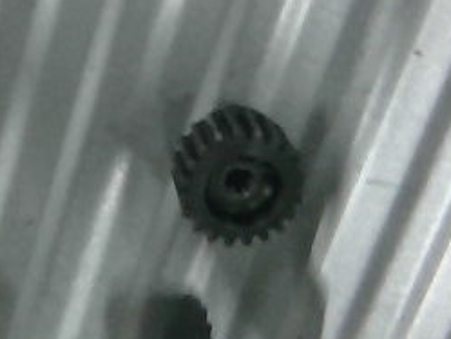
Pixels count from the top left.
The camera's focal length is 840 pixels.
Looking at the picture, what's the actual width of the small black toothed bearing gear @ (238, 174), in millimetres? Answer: ~21 millimetres
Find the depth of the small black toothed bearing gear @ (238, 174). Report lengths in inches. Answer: ~5.6 inches
